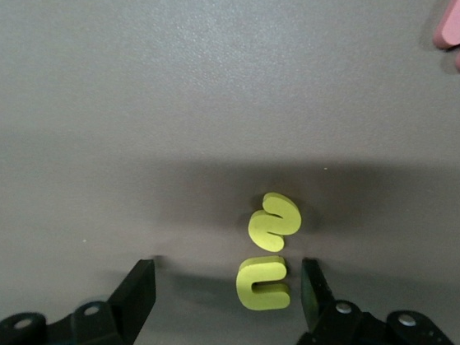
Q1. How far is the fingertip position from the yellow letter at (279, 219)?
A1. Around 0.045 m, I'd say.

